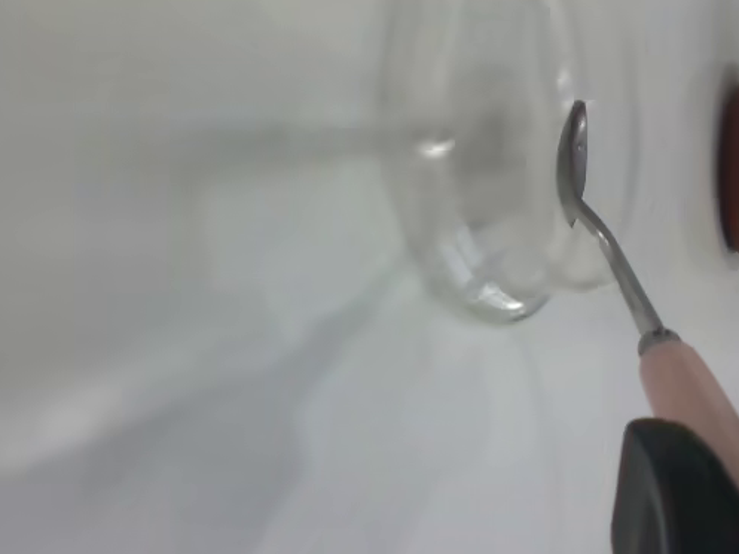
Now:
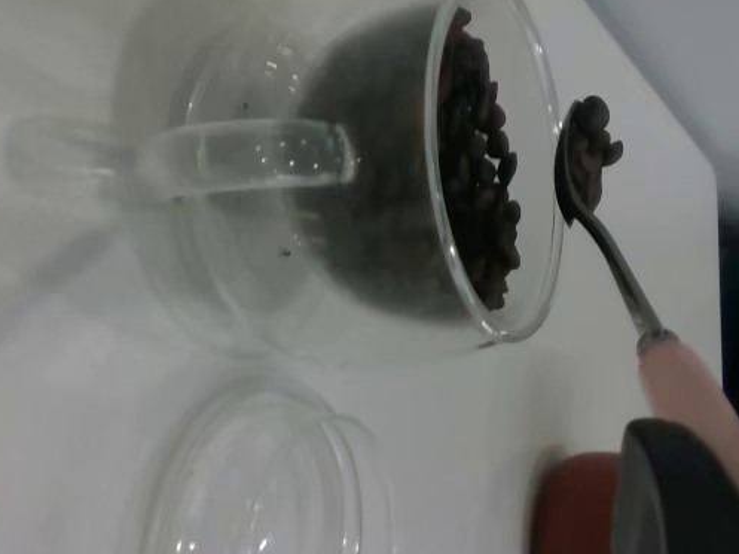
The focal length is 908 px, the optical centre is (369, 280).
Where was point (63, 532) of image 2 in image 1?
[296, 96]
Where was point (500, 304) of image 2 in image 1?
out of view
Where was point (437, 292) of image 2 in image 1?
out of view
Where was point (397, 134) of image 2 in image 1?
out of view
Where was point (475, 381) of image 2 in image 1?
out of view
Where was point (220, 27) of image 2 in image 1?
out of view
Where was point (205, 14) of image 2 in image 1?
out of view
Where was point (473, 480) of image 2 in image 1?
[666, 93]
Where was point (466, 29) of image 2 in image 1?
out of view
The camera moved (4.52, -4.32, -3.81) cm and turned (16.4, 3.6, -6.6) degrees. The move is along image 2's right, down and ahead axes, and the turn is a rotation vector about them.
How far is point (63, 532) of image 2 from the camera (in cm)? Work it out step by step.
Match in image 1: (296, 96)
Lens distortion: small
With the camera's turn undone = (296, 96) rotated by (-16.4, -3.6, 6.6) degrees = (246, 347)
Shift in y = 347 - 532 = -185 px
Pixels from centre = 347 - 280 = 67 px
Depth = (focal length * move down - pixels from centre * move ahead) / shift = (908 * (-4.32) - 67 * (-3.81)) / (-185) = (-3922.56 - (-255.27)) / (-185) = -3667.29 / (-185) = 19.8 cm
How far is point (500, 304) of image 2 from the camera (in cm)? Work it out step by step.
Match in image 1: out of view, so can't triangulate
Depth by eye ≈ 22.3 cm
